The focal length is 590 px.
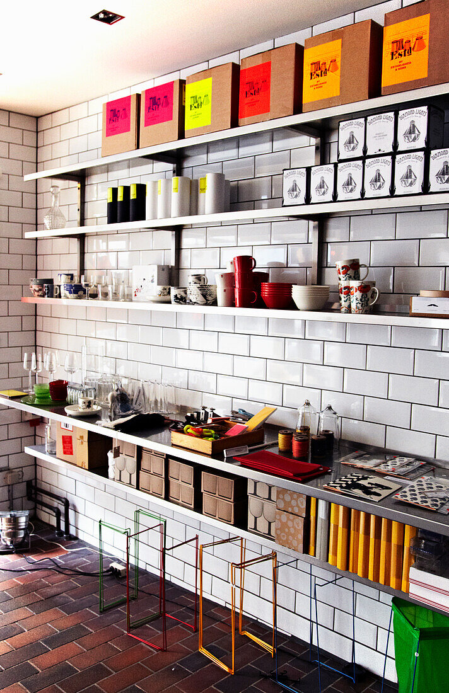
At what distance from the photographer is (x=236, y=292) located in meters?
2.55

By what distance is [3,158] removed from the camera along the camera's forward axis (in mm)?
4238

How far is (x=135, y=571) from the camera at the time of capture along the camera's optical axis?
11.4ft

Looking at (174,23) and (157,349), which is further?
(157,349)

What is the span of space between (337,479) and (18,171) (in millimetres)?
3420

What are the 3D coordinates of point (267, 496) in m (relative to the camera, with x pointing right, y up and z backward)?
(0.17, -0.59, -2.31)

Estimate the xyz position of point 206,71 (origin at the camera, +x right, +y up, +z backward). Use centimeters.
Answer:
(-8, 124, -264)

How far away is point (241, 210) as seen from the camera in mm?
2887

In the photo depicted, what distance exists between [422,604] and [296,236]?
5.24ft

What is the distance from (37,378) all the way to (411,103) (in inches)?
130

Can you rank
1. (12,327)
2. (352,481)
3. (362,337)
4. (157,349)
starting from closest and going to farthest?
(352,481)
(362,337)
(157,349)
(12,327)

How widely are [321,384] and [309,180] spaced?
893 millimetres

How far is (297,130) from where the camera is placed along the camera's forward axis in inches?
93.2

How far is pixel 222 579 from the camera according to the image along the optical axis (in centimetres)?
313

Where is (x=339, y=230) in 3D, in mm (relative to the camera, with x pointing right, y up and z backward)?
(496, 502, -2537)

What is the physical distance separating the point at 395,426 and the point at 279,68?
59.3 inches

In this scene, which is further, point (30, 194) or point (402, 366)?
point (30, 194)

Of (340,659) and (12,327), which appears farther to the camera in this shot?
(12,327)

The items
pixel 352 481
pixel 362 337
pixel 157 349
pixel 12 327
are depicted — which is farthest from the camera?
pixel 12 327

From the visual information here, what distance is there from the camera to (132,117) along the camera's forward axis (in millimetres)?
3020

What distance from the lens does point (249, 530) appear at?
7.88ft

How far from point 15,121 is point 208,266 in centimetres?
221

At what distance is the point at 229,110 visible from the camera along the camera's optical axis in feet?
8.32
